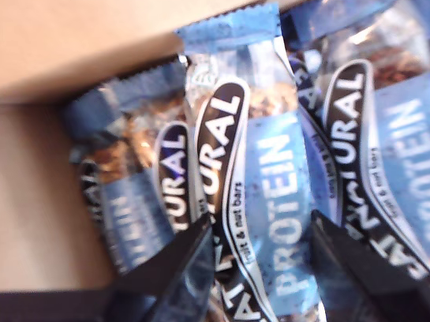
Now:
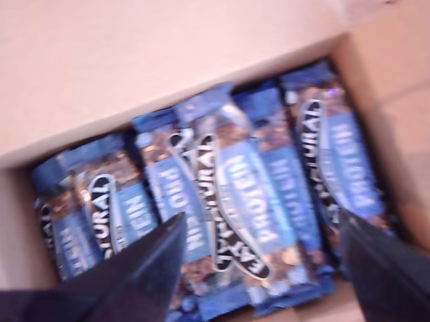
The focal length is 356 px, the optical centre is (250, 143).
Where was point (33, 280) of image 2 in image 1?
[80, 271]
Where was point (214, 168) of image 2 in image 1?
[360, 120]
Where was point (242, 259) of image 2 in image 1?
[393, 261]
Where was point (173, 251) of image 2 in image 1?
on the gripper
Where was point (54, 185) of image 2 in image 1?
[97, 130]
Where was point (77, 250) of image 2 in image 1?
[139, 229]
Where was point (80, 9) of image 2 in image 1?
out of view
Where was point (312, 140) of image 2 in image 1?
out of view
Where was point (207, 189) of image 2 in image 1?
[345, 154]
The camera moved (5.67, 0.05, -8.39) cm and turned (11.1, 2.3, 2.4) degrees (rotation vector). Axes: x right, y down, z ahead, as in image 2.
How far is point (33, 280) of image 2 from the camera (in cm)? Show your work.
Same point in image 1: (80, 271)
Lens distortion: small
Corrected for the turn = (80, 271) rotated by (-11.1, -2.3, -2.4) degrees = (52, 368)
Disparity in y = 368 − 280 = 88 px
Pixels from centre = 368 − 143 = 225 px
Depth = (focal length × move down − pixels from centre × move ahead) ÷ disparity = (356 × 0.05 − 225 × (-8.39)) ÷ 88 = (17.8 − (-1887.75)) ÷ 88 = 1905.55 ÷ 88 = 21.7 cm
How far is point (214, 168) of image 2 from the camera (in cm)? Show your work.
Same point in image 1: (360, 120)
Lens distortion: small
Corrected for the turn = (360, 120) rotated by (-11.1, -2.3, -2.4) degrees = (345, 185)
Disparity in x = 345 − 214 = 131 px
Pixels from centre = 345 − 250 = 95 px
Depth = (focal length × move right − pixels from centre × move ahead) ÷ disparity = (356 × 5.67 − 95 × (-8.39)) ÷ 131 = (2018.52 − (-797.05)) ÷ 131 = 2815.57 ÷ 131 = 21.5 cm
